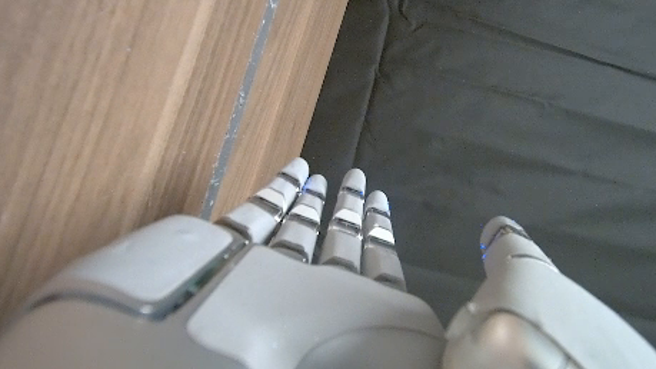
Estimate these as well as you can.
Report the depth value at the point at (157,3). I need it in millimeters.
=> I'd estimate 159 mm.
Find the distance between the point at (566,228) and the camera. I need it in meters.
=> I'd estimate 0.472 m.
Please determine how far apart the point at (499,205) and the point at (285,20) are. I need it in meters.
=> Approximately 0.400 m.
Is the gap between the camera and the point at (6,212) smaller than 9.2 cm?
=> no
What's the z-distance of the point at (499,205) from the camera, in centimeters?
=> Depth: 48.3 cm.
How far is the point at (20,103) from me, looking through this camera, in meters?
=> I'd estimate 0.117 m.
